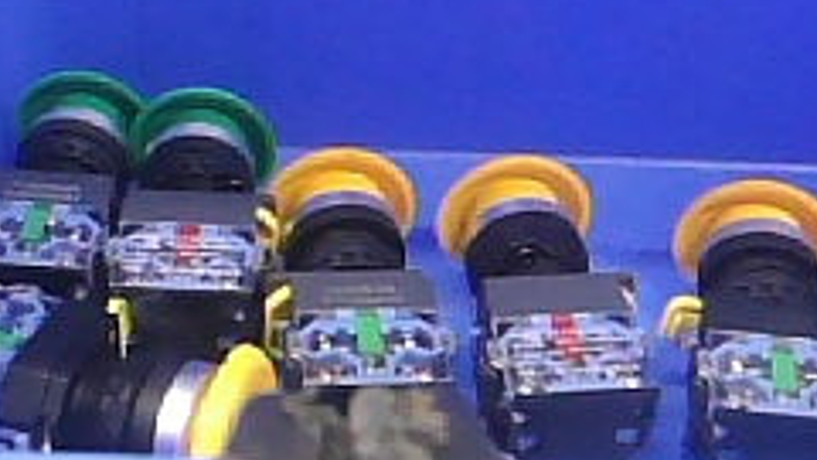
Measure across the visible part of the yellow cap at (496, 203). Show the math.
True size ~ 3.7 cm
Endpoints: (439, 214), (586, 187)
Apparent size = sqrt((586 - 439)**2 + (214 - 187)**2) = 149 px
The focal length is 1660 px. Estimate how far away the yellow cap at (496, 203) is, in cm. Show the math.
Distance from the camera = focal length * true size / apparent size = 1660 * 3.7 / 149 = 41.2 cm
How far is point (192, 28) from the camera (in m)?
0.459
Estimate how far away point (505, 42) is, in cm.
46.0
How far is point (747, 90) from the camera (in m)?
0.463
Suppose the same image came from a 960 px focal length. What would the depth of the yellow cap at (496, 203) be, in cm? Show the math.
Distance from the camera = focal length * true size / apparent size = 960 * 3.7 / 149 = 23.8 cm
